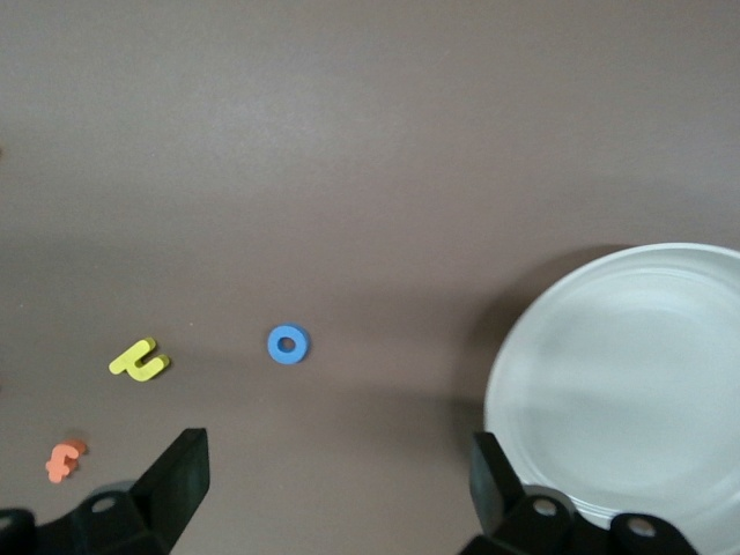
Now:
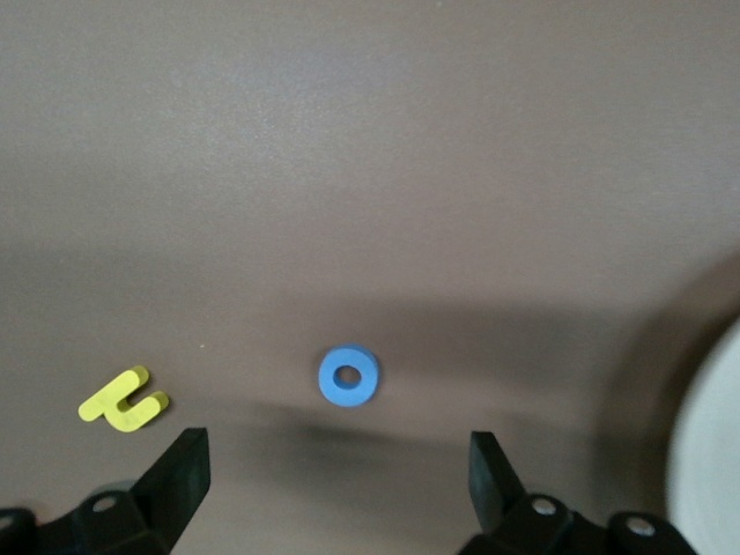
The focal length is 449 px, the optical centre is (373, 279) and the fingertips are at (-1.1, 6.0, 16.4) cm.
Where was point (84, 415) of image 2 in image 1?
[113, 370]
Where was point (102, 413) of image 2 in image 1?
[125, 368]
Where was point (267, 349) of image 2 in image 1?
[234, 326]
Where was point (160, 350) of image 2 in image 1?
[162, 326]
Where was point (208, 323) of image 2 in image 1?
[195, 308]
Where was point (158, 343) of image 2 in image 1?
[161, 321]
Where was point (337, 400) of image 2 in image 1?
[279, 360]
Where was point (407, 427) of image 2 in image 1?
[326, 378]
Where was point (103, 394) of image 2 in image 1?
[125, 356]
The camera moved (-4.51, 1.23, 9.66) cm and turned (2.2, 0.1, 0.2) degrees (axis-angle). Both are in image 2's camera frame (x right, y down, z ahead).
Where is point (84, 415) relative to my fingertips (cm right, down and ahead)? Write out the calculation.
Same point in image 1: (113, 370)
Lens distortion: small
With the camera's turn undone = (113, 370) rotated by (-2.2, -0.1, -0.2) degrees = (110, 389)
Disparity in x = 110 - 84 = 26 px
Pixels from centre = 110 - 373 = -263 px
Depth = (focal length * move right - pixels from centre * move ahead) / disparity = (449 * (-4.51) - (-263) * 9.66) / 26 = (-2024.99 - (-2540.58)) / 26 = 515.59 / 26 = 19.8 cm
Right of the camera: about -12.9 cm
Down from the camera: about 6.1 cm
Offset = (right, down, depth) - fingertips = (-12.9, 6.1, 19.8) - (-1.1, 6.0, 16.4) = (-11.8, 0.1, 3.4) cm
Between the fingers? no
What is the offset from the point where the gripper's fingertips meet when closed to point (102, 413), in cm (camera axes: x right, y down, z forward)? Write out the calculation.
Same point in image 1: (125, 368)
Lens distortion: small
With the camera's turn undone = (125, 368) rotated by (-2.2, -0.1, -0.2) degrees = (122, 387)
Disparity in y = 387 - 413 = -26 px
Pixels from centre = 387 - 279 = 108 px
Depth = (focal length * move down - pixels from centre * move ahead) / disparity = (449 * 1.23 - 108 * 9.66) / (-26) = (552.27 - 1043.28) / (-26) = -491.01 / (-26) = 18.9 cm
Right of the camera: about -11.6 cm
Down from the camera: about 5.7 cm
Offset = (right, down, depth) - fingertips = (-11.6, 5.7, 18.9) - (-1.1, 6.0, 16.4) = (-10.5, -0.3, 2.5) cm
Between the fingers? no
